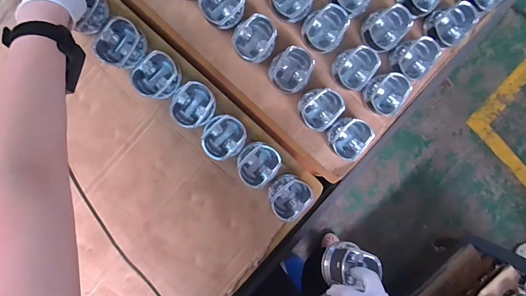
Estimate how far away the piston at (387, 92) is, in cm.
57.1
